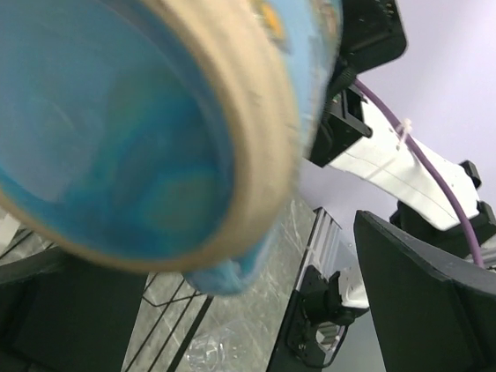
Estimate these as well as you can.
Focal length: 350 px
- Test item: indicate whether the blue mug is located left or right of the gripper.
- Relative to my fingers, the blue mug is on my left.
